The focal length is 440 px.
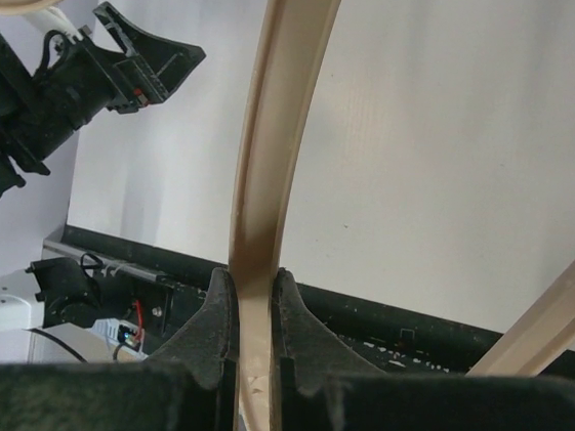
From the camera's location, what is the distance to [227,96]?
22.92 inches

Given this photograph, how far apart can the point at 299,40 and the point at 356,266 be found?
0.38 m

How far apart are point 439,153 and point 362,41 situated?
15.0 centimetres

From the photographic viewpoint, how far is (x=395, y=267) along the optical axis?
431 millimetres

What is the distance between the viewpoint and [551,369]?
35.0 centimetres

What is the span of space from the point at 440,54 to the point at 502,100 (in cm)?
7.5

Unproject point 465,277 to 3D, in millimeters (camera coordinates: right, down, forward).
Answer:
(155, 55, 393)

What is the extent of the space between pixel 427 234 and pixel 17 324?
0.48 metres

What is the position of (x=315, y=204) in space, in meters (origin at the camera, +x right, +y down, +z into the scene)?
(0.030, -0.012, 0.490)

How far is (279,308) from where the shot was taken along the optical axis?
0.343 feet

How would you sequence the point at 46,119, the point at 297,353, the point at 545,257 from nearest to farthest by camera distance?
the point at 297,353, the point at 545,257, the point at 46,119

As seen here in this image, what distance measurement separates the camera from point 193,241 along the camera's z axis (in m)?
0.60

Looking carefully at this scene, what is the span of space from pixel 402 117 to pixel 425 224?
10.8cm

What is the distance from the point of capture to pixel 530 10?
38.0 cm

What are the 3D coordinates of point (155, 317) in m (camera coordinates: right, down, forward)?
(-0.190, 0.147, 0.620)

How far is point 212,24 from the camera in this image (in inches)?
24.08

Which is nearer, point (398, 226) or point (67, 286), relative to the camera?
point (398, 226)

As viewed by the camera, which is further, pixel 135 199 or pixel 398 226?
pixel 135 199

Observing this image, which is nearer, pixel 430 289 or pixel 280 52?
pixel 280 52

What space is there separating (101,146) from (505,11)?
0.63 meters

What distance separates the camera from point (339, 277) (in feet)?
1.52

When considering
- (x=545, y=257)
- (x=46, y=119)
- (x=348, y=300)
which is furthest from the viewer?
(x=348, y=300)

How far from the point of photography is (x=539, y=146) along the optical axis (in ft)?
1.21
